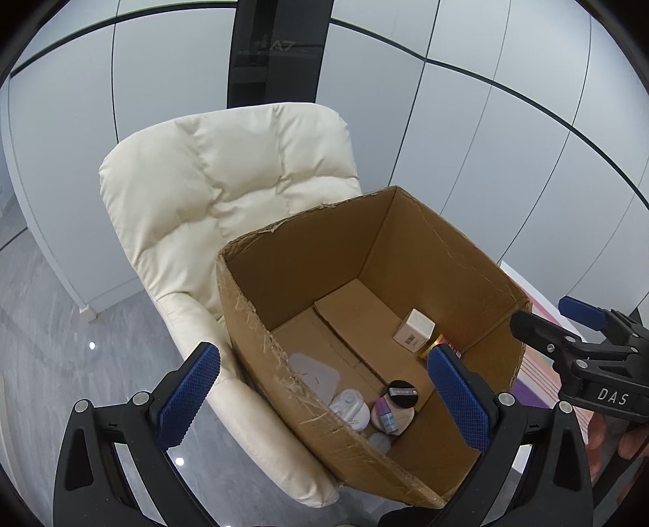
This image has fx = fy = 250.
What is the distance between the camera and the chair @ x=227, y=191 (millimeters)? 397 mm
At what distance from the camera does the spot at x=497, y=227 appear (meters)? 1.125 m
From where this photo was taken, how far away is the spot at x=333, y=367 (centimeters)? 37.2 cm
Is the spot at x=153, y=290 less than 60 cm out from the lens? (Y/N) Y
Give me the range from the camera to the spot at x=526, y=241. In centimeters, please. 100.4 cm
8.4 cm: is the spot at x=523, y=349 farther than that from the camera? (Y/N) Y
